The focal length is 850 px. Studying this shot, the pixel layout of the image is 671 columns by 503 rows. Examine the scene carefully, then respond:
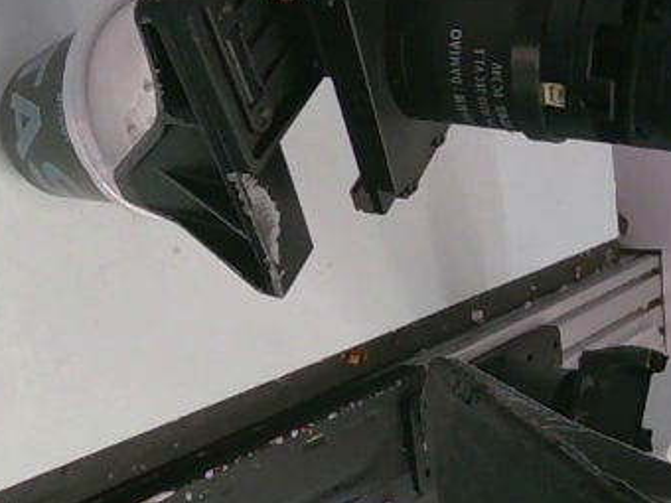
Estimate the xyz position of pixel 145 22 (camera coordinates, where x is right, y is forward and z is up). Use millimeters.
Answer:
(-44, 190, 52)

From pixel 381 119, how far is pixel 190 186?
6.4cm

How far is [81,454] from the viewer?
1.294ft

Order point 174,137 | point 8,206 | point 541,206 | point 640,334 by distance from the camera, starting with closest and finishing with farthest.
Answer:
point 174,137 < point 8,206 < point 541,206 < point 640,334

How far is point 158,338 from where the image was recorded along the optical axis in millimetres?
431

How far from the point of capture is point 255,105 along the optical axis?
0.679 feet

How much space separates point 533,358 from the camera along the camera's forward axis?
0.691 m

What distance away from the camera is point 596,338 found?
31.25 inches

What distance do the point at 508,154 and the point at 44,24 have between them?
0.405 meters

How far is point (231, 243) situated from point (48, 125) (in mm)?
118

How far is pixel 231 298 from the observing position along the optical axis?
46.9 cm

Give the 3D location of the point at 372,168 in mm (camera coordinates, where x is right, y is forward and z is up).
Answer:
(9, 240, 23)

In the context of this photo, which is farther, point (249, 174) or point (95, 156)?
point (95, 156)

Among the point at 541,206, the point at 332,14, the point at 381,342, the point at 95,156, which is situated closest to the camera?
the point at 332,14

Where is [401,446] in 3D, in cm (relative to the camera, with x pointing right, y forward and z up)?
(4.1, 57.7, -13.0)

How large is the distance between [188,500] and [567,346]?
16.26 inches

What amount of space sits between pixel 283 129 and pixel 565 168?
1.877 feet

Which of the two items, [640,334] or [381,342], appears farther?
[640,334]

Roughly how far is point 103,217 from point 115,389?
0.282 ft

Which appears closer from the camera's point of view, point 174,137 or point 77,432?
point 174,137

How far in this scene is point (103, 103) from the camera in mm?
294

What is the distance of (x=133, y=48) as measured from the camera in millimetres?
301

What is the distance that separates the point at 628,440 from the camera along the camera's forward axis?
543 millimetres
